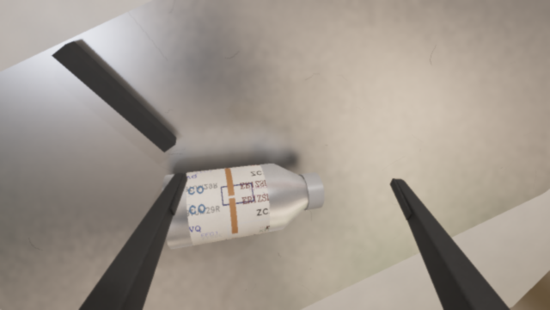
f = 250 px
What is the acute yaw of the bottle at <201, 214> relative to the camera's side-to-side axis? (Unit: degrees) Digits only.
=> 3
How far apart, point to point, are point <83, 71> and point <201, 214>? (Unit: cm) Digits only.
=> 10.6
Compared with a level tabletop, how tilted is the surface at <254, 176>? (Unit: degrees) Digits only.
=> 79
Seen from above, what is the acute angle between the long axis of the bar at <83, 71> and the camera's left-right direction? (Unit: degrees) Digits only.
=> 59
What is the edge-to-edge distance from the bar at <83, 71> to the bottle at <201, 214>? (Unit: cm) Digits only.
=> 1.7
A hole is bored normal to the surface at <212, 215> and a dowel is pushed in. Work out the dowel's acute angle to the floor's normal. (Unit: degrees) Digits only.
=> 28
